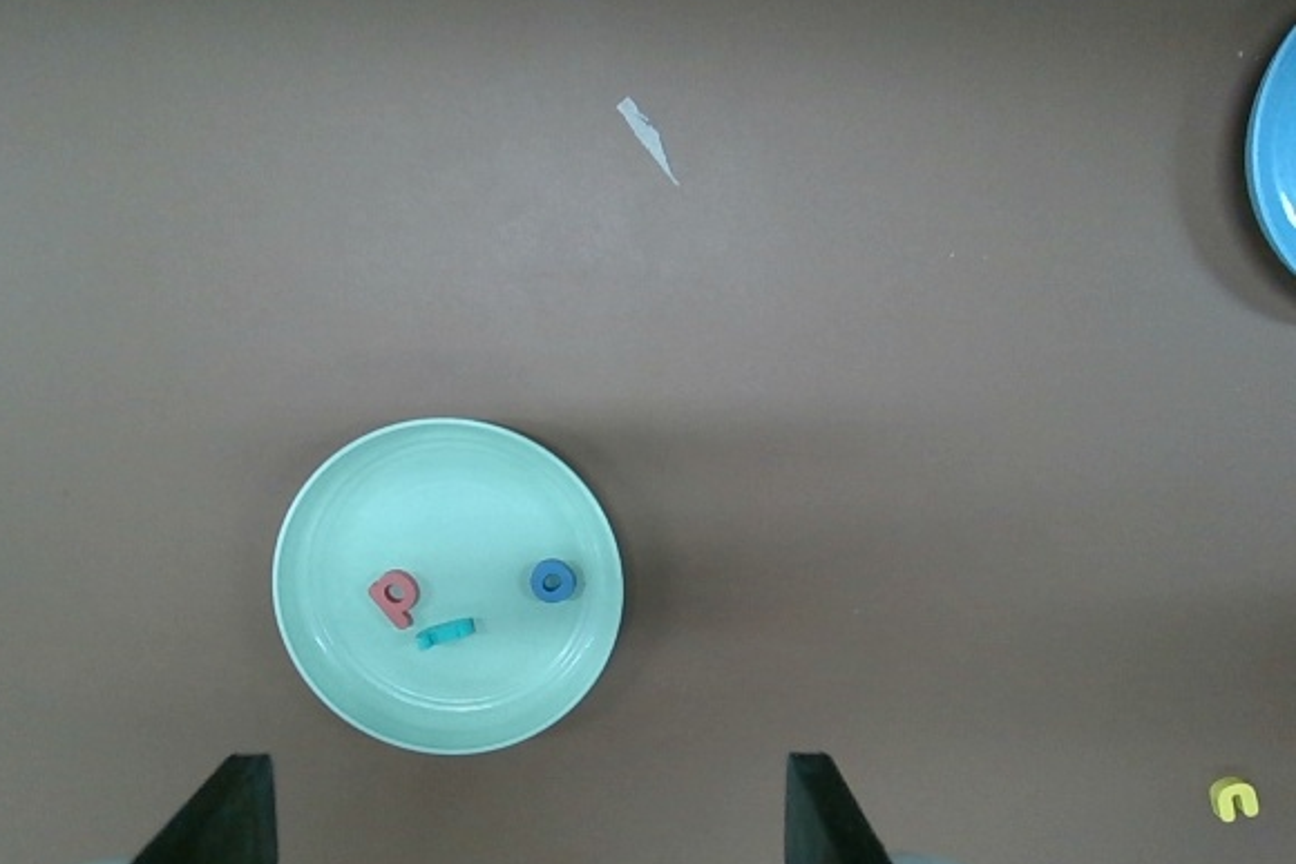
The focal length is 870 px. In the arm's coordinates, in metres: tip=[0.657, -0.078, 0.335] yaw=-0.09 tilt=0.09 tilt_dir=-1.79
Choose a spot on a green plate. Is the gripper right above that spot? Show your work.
Green plate: at (459, 503)
Where the gripper would land: (577, 446)
Error right in the image ≈ -0.069 m
Error up in the image ≈ -0.031 m
Image right, in the arm's axes = (cos(yaw), sin(yaw)) = (cos(-0.09), sin(-0.09)) = (0.996, -0.090)
Image up, in the arm's axes = (-sin(yaw), cos(yaw)) = (0.090, 0.996)
Move = error right · image right + error up · image up = -0.069 · (0.996, -0.090) + (-0.031) · (0.090, 0.996) = (-0.072, -0.025) m
New position = tip + move = (0.657, -0.078) + (-0.072, -0.025) = (0.585, -0.103) m
Length of the move = √((-0.072)² + (-0.025)²) = 0.076 m
Lined up (within 0.02 m)? 0.076 ≥ 0.02, so no
